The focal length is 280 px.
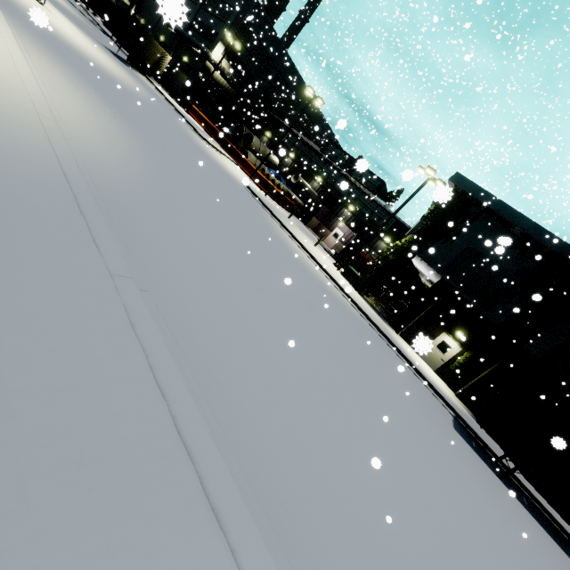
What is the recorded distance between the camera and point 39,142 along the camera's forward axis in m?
5.24

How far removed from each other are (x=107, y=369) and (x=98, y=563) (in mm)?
1529

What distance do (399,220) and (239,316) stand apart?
29006 millimetres

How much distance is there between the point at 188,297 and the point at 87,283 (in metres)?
1.99

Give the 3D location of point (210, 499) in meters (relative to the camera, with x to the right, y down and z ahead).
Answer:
(-0.69, 1.99, 2.65)

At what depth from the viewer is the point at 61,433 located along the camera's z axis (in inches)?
87.7

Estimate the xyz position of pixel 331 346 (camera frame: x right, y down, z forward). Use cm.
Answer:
(151, 200, 920)

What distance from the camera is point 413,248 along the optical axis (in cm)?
682

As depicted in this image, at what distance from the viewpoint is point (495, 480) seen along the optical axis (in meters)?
11.2

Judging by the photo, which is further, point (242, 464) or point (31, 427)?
point (242, 464)

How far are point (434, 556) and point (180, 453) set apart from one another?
5.11 metres

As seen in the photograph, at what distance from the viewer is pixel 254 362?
538 centimetres

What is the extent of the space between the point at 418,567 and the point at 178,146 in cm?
1885

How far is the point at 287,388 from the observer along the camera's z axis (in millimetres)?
5488

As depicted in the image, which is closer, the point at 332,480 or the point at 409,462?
the point at 332,480

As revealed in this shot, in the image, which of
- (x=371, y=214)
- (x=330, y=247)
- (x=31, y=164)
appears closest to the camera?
(x=31, y=164)

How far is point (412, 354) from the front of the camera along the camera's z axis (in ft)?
61.7

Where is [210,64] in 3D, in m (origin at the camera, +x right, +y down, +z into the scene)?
(-9.30, -27.58, 35.66)

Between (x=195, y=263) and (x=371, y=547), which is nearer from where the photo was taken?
(x=371, y=547)

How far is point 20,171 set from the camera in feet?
14.0

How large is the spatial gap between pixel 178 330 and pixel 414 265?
2979 cm

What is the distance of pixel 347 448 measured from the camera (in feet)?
17.9

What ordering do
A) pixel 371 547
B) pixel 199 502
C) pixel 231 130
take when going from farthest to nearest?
pixel 231 130 → pixel 371 547 → pixel 199 502
